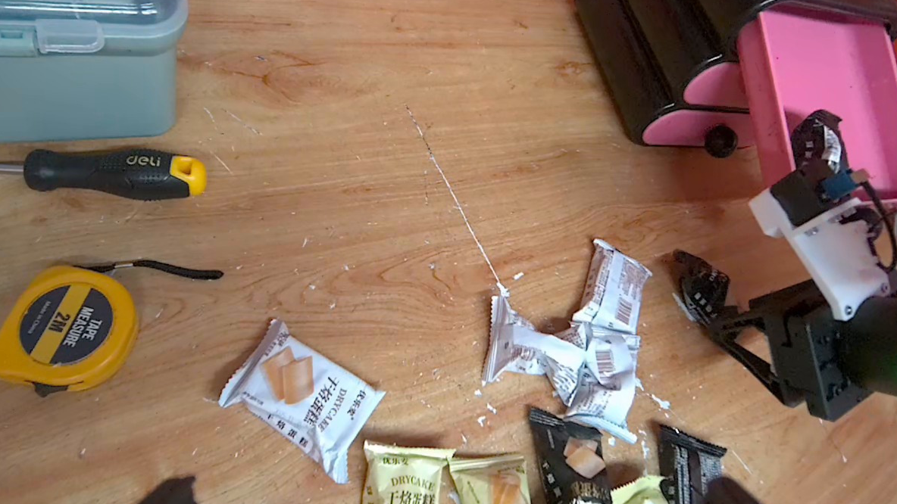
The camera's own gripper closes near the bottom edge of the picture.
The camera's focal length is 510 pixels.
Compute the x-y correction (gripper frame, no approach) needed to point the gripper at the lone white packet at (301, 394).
Aligning the claw with the lone white packet at (301, 394) in the end effector's frame takes 8.0 cm left and 13.3 cm down.
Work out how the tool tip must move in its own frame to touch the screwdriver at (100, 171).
Measured from the fingertips in the end effector's frame, the screwdriver at (100, 171) lies 21.0 cm left, 3.3 cm down and 22.9 cm forward.
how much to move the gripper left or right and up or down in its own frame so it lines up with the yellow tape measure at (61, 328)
The sideways and vertical offset from the gripper's axis to the yellow tape measure at (61, 328) is 20.0 cm left and 8.4 cm down.
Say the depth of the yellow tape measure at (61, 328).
Around 26.8 cm.
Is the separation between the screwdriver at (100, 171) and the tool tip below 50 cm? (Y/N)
Y
